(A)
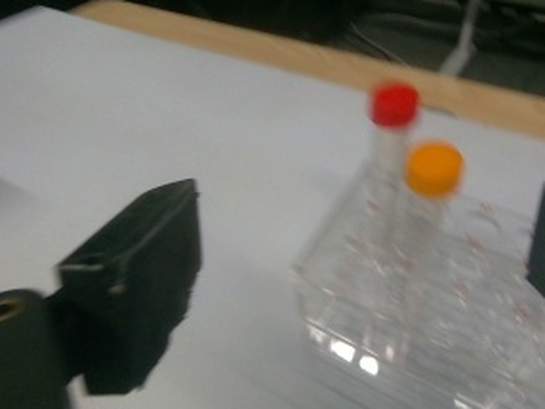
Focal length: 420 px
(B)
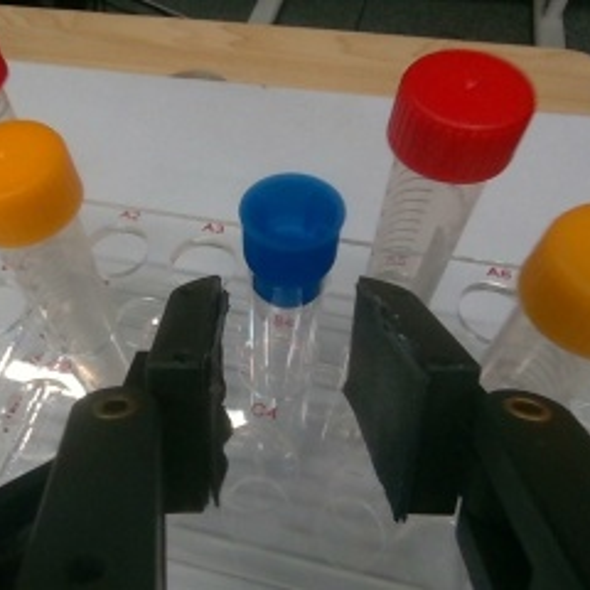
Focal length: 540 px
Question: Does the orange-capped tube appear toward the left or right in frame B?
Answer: left

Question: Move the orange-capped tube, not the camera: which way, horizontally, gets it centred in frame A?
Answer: left

